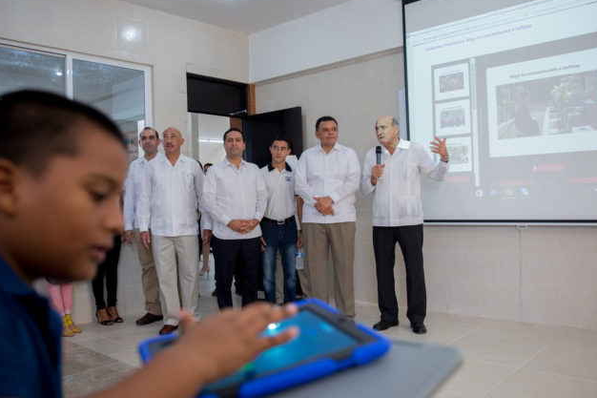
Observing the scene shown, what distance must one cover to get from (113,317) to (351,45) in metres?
3.45

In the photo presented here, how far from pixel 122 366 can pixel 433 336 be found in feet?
7.16

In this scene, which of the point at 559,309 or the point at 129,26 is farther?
the point at 129,26

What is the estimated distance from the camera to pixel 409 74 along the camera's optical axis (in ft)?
14.1

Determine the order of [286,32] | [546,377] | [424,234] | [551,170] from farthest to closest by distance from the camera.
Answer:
[286,32]
[424,234]
[551,170]
[546,377]

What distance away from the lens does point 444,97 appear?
407 cm

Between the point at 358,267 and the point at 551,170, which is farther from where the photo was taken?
the point at 358,267

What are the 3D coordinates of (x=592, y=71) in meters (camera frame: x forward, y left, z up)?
(3.36, -2.09, 0.91)

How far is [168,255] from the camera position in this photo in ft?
13.6

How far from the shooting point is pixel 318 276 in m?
4.09

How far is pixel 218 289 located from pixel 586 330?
2.81 m

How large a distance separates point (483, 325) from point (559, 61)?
2.09 m

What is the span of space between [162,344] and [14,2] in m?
4.40

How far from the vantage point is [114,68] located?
188 inches

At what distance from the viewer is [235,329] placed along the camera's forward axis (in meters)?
0.54

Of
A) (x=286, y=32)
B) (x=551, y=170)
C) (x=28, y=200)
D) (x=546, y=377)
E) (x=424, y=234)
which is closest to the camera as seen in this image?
(x=28, y=200)

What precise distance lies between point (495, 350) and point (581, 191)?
4.42 ft

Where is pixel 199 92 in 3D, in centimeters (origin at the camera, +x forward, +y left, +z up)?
(546, 111, 120)

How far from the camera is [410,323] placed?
3.82 m

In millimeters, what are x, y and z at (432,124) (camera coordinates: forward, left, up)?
(4147, -1166, 646)

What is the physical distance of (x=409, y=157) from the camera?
3857 millimetres

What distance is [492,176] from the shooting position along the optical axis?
12.7ft

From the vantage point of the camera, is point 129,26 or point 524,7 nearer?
point 524,7
